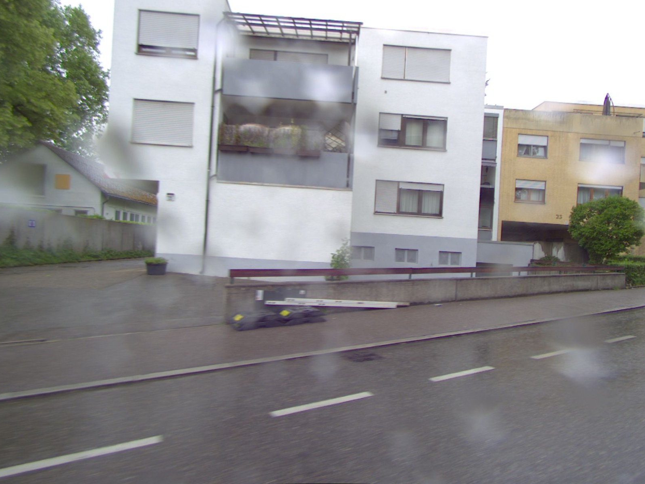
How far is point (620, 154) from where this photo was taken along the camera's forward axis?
82.1 ft

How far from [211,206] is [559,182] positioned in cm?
2235

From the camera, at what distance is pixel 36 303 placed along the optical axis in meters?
7.56

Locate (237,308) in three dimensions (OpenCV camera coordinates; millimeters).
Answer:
(-1474, 1121, 6947)

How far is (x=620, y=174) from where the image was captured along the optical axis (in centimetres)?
2503

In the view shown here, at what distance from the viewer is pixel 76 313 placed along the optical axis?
23.2 feet

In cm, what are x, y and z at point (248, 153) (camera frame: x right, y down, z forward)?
(-239, -276, 1291)

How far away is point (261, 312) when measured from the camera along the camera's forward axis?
22.3ft

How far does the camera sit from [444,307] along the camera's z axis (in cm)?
881

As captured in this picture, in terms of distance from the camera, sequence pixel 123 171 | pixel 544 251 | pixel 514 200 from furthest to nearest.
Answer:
pixel 514 200, pixel 544 251, pixel 123 171

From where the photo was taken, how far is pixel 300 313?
714 cm

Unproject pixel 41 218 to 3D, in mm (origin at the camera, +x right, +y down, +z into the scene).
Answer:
(-11966, -948, 17152)

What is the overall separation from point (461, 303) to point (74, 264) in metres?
14.2

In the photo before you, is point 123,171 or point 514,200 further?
point 514,200

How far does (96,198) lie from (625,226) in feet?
95.4

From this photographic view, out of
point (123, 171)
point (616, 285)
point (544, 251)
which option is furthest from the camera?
point (544, 251)

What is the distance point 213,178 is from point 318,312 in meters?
7.24

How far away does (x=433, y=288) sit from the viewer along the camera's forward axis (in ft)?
30.6

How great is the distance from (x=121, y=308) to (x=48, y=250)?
1255cm

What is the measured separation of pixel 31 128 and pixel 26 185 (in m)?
7.97

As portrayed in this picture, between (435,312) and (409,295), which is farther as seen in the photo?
(409,295)

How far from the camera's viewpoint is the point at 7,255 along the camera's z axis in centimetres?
1493

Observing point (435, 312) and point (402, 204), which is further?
point (402, 204)
